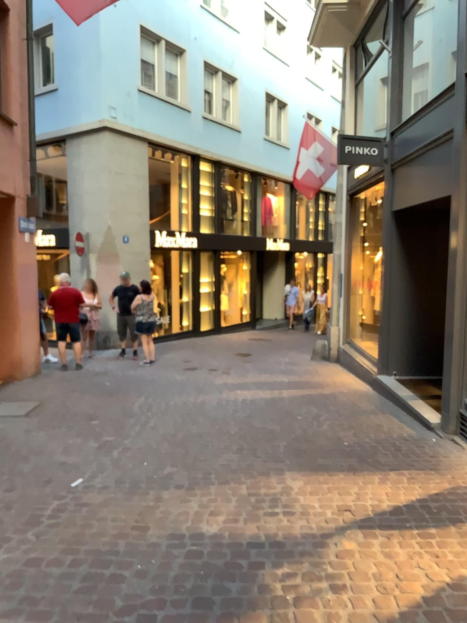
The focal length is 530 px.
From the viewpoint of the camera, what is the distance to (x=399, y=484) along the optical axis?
367 cm

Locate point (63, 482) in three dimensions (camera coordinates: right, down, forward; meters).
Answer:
(-1.20, 1.25, 3.73)

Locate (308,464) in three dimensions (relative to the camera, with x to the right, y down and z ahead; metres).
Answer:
(0.60, 1.26, 4.13)

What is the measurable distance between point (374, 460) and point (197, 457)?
56.6 inches

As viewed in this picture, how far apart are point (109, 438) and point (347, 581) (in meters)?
2.98

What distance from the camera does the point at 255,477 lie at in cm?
387

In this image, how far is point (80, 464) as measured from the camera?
411 centimetres

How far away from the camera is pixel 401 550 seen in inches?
107

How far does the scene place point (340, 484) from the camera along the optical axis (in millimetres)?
3676

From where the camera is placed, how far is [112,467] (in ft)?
13.4

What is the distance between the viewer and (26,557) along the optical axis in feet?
8.68

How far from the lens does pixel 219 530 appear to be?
117 inches

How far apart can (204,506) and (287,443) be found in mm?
1584

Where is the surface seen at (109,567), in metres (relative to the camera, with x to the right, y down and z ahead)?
(-0.60, 1.28, 2.56)

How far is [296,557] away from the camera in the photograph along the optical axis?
264 centimetres
